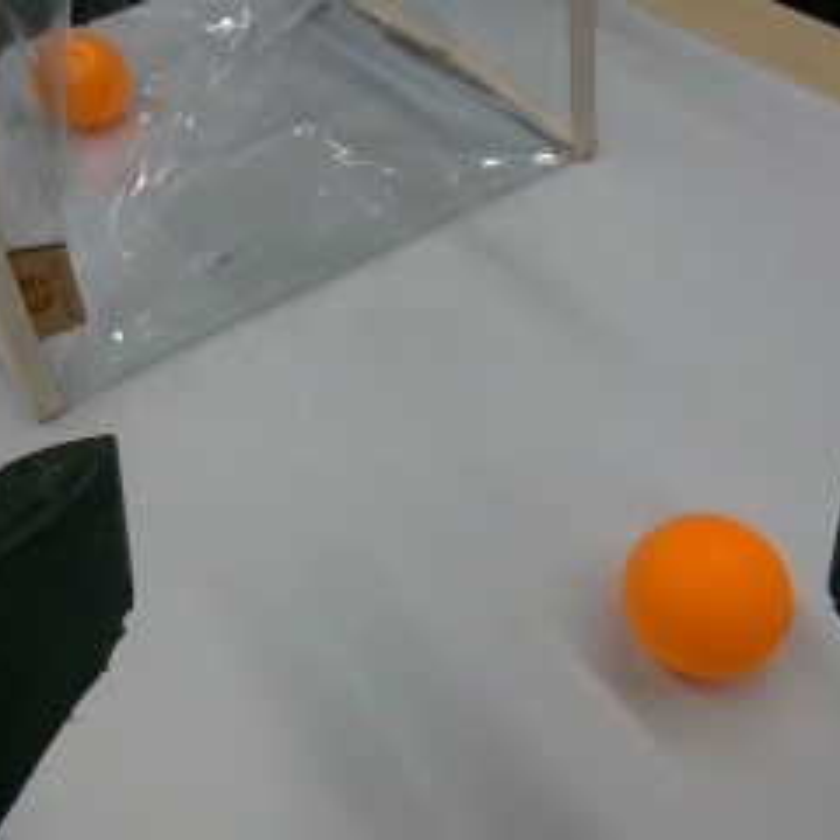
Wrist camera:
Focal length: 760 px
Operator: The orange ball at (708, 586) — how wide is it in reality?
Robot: 0.038 m
